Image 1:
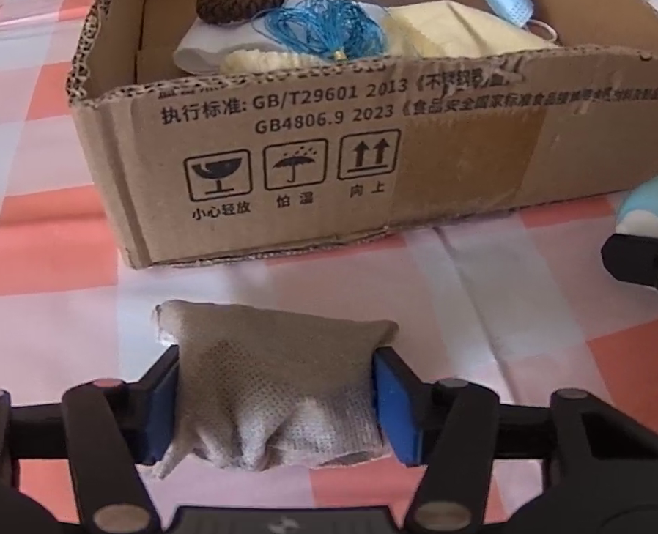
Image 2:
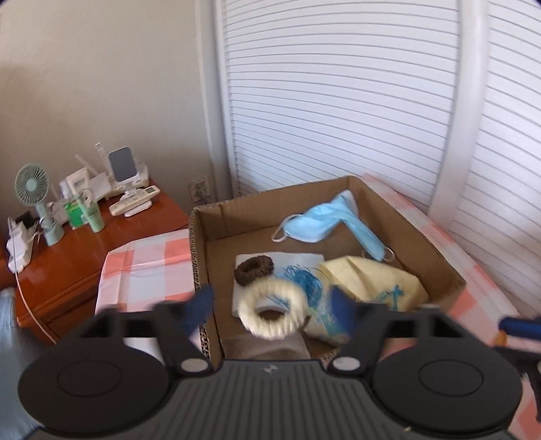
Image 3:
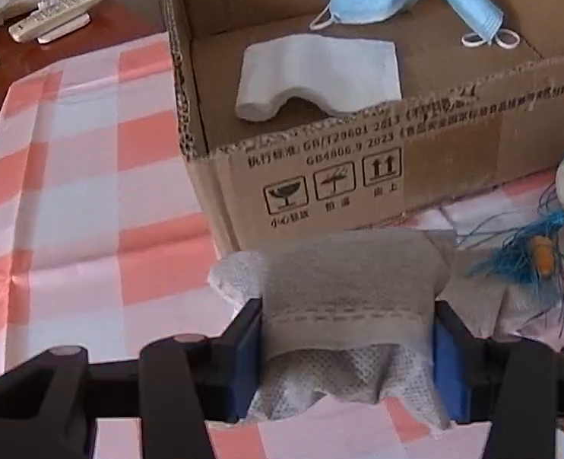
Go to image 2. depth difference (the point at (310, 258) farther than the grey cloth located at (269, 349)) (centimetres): 11
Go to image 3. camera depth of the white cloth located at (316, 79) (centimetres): 35
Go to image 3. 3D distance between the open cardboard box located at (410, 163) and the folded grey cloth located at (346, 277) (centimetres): 15
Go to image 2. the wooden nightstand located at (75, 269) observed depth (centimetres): 42
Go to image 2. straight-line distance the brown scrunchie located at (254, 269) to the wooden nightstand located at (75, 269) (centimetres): 41
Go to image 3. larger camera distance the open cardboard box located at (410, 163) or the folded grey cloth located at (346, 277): open cardboard box
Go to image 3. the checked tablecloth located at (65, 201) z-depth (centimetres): 35
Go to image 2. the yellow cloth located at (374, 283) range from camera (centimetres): 28
